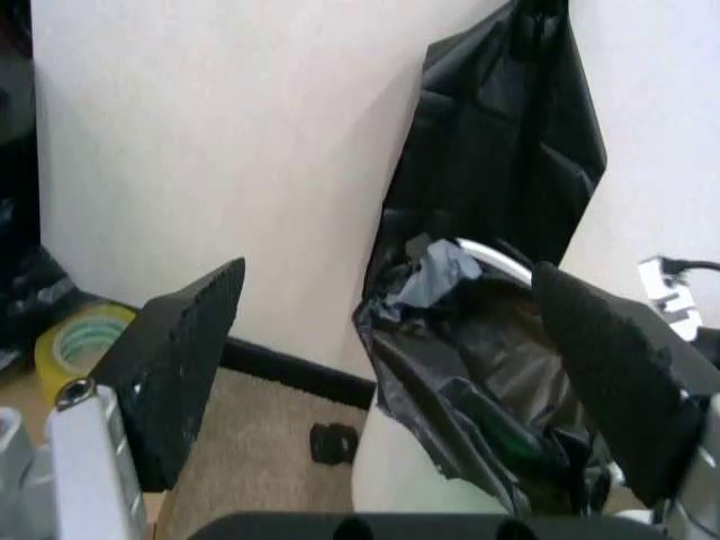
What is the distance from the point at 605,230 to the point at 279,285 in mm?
536

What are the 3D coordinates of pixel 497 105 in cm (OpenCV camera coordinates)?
(18.6, -16.8, 49.0)

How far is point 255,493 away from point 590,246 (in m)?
0.599

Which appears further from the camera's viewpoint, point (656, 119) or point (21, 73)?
point (656, 119)

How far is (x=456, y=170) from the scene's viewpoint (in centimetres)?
50.3

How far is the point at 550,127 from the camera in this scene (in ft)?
1.587

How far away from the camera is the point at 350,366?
664mm

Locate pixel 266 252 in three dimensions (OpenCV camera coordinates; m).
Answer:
(-0.146, -0.023, 0.572)

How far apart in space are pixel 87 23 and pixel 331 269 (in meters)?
0.397

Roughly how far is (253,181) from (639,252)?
63.4 cm

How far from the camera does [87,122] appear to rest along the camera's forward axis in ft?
1.594

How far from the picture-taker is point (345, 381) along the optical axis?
2.207 ft

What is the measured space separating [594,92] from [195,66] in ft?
1.806

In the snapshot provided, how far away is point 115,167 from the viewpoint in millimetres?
509

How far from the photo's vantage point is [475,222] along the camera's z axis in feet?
1.795

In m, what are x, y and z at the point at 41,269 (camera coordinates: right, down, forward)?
(-0.465, -0.004, 0.528)

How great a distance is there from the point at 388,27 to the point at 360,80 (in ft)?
0.198

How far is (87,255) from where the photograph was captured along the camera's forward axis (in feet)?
1.814

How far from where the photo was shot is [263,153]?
51.8 centimetres
